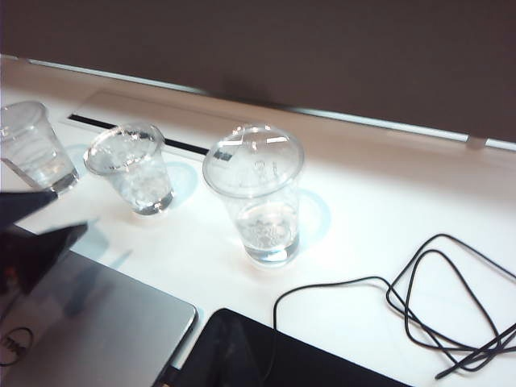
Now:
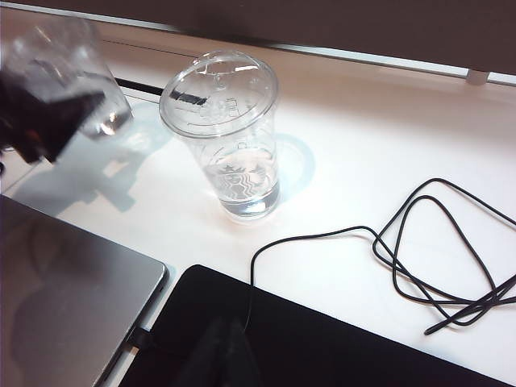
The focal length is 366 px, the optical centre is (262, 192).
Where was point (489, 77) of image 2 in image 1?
[487, 143]
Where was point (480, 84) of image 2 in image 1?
[479, 148]
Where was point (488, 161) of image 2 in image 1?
[489, 219]
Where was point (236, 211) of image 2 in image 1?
[260, 259]
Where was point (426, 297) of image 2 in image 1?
[436, 344]
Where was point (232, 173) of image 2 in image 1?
[261, 226]
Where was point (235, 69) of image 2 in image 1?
[267, 140]
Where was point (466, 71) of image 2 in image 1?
[466, 136]
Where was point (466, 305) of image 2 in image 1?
[471, 352]
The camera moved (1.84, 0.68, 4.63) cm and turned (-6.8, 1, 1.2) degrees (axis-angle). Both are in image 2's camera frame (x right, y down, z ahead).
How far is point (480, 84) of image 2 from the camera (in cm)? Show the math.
Same point in image 1: (479, 148)
Lens distortion: small
With the camera's turn undone = (479, 148) rotated by (6.8, -1, -1.2) degrees = (474, 99)
Disparity in y = 99 - 84 = 15 px
Pixels from centre = 99 - 192 = -93 px
Depth = (focal length * move down - pixels from centre * move ahead) / disparity = (366 * 0.68 - (-93) * 4.63) / 15 = (248.88 - (-430.59)) / 15 = 679.47 / 15 = 45.3 cm
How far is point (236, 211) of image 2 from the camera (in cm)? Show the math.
Same point in image 1: (260, 259)
Lens distortion: small
With the camera's turn undone = (260, 259) rotated by (6.8, -1, -1.2) degrees = (255, 215)
Disparity in x = 255 - 236 = 19 px
Pixels from centre = 255 - 262 = -7 px
Depth = (focal length * move right - pixels from centre * move ahead) / disparity = (366 * 1.84 - (-7) * 4.63) / 19 = (673.44 - (-32.41)) / 19 = 705.85 / 19 = 37.1 cm
